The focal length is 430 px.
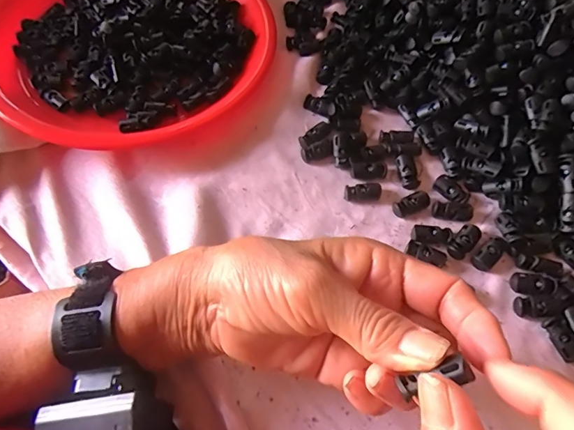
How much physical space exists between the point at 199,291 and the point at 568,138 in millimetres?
276

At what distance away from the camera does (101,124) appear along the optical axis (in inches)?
13.71

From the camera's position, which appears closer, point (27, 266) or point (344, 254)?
point (344, 254)

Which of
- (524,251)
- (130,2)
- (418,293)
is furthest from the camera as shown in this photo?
(130,2)

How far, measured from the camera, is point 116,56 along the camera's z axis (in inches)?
14.51

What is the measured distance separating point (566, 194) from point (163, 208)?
0.292m

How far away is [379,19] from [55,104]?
0.297 m

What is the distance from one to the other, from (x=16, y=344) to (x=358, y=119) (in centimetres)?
29.0

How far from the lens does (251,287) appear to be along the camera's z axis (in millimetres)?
199

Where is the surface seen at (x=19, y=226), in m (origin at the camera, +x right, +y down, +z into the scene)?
(-0.201, 0.009, 0.317)

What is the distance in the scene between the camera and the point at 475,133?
0.340m

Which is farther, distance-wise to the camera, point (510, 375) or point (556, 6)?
point (556, 6)

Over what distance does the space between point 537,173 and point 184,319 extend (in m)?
0.264

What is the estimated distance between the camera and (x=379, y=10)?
1.301 feet

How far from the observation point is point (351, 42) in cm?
38.9

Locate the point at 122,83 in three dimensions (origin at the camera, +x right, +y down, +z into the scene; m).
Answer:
(-0.143, -0.114, 0.366)

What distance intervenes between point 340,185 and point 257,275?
16.7cm

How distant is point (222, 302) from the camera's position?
211 mm

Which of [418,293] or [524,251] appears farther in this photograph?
[524,251]

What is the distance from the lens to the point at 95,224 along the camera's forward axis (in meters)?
0.326

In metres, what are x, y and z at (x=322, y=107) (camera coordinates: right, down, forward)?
(0.030, -0.093, 0.372)

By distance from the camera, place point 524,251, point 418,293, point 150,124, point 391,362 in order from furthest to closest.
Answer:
point 150,124 > point 524,251 > point 418,293 > point 391,362

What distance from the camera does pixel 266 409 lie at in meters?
0.270
